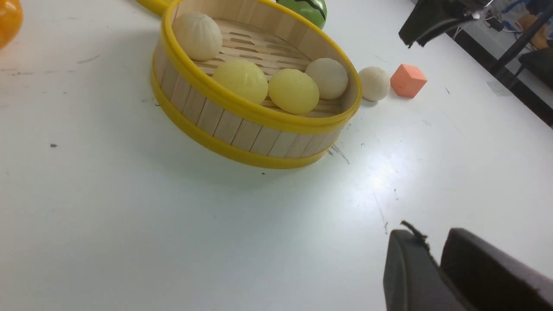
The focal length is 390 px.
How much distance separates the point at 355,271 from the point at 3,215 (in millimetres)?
273

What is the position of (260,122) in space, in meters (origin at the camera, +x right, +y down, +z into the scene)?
(-0.016, -0.033, 0.343)

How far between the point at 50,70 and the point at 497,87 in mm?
829

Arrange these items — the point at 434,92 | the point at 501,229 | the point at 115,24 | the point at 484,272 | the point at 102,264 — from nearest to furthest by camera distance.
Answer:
the point at 484,272 < the point at 102,264 < the point at 115,24 < the point at 501,229 < the point at 434,92

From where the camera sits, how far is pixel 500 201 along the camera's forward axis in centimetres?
53.0

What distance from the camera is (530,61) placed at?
1.022 metres

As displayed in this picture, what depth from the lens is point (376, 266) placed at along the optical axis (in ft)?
1.189

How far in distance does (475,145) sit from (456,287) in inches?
22.40

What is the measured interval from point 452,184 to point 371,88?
0.166 meters

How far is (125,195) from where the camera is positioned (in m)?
0.305

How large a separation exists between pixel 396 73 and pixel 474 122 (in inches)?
6.76

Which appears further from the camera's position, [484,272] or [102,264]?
[102,264]

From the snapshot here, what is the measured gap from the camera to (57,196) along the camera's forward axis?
0.926ft

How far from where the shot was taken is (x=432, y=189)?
1.584ft

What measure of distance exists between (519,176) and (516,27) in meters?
0.822

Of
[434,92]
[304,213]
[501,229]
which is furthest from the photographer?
[434,92]

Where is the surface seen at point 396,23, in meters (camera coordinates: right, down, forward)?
(0.253, -0.295, 0.842)

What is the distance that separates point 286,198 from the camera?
0.372 meters

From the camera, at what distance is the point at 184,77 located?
344mm

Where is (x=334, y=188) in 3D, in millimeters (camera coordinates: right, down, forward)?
(58, 29, 410)

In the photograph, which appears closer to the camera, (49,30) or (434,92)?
(49,30)

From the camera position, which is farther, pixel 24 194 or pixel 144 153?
pixel 144 153

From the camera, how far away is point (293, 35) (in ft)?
1.660
